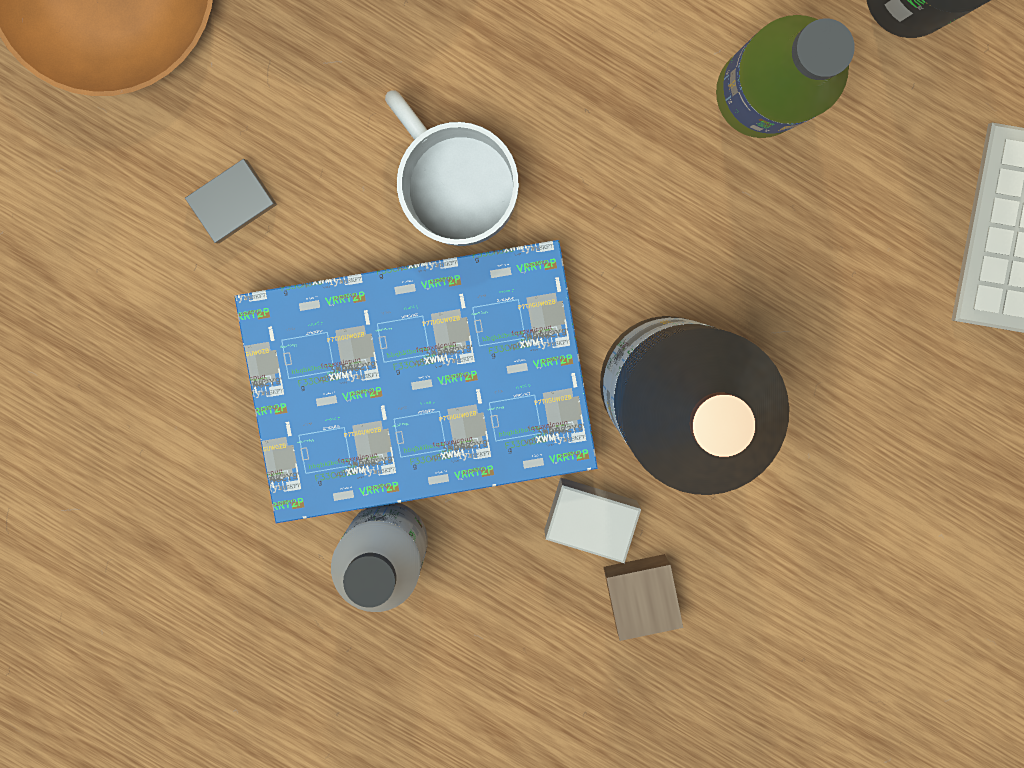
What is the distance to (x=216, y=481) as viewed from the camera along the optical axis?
1.155 meters

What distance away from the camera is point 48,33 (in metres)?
1.125

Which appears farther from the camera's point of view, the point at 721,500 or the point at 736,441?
the point at 721,500

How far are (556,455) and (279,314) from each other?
0.194m

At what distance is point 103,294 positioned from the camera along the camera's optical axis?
1147 mm

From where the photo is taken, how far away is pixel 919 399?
115.2 centimetres

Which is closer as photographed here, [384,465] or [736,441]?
[736,441]

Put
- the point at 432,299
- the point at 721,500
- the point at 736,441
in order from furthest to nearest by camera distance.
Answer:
1. the point at 721,500
2. the point at 432,299
3. the point at 736,441

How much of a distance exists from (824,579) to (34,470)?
1.734ft

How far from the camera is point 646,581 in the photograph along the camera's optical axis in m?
1.118

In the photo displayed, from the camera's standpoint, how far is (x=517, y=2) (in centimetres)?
113.4

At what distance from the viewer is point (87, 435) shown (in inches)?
45.40

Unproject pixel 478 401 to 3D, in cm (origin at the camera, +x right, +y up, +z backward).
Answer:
(-2.1, -1.1, -109.0)

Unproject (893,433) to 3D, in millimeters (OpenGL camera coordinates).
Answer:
(252, -33, -1153)

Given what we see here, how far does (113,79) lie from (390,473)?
1.014 ft

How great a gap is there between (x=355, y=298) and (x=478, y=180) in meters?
0.122

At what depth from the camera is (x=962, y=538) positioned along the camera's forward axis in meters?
1.158
